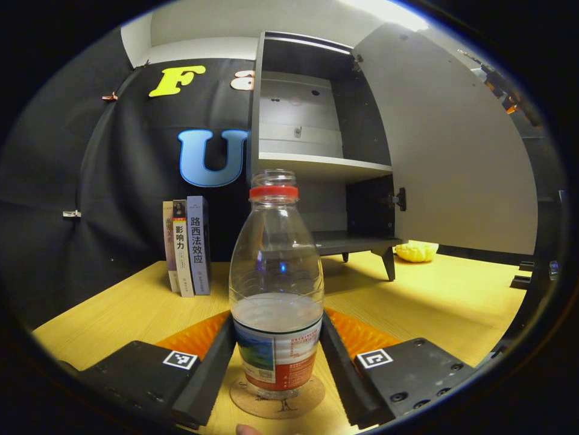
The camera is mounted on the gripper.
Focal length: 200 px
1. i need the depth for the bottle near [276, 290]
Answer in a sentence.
The distance between the lens and the bottle near [276, 290] is 0.096 m.
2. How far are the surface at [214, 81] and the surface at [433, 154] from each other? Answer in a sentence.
The surface at [214, 81] and the surface at [433, 154] are 1.056 m apart.
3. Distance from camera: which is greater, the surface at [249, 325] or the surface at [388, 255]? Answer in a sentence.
Between the surface at [249, 325] and the surface at [388, 255], the more distant from the lens is the surface at [388, 255].
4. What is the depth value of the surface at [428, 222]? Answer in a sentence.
Measured from the camera, the surface at [428, 222] is 0.335 m away.
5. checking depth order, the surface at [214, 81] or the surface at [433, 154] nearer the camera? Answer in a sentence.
Between the surface at [214, 81] and the surface at [433, 154], the one that comes first in depth is the surface at [433, 154].
